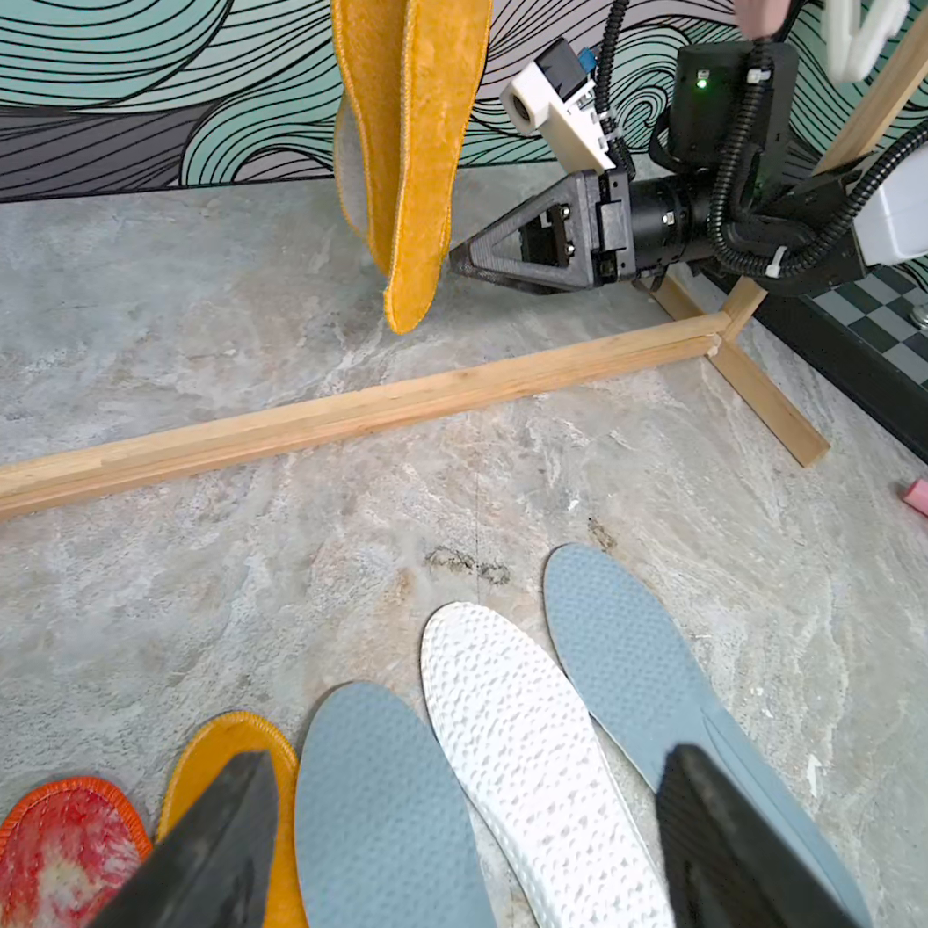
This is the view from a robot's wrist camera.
Is the paler insole at pixel column 512, row 725 less than 49 centimeters from where the fingers end? Return a boolean. True
